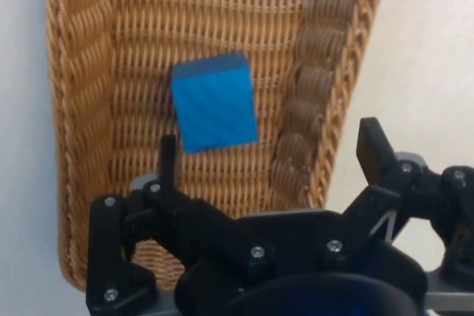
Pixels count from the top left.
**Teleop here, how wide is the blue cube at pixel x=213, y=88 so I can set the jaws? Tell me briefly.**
0.049 m, roughly.

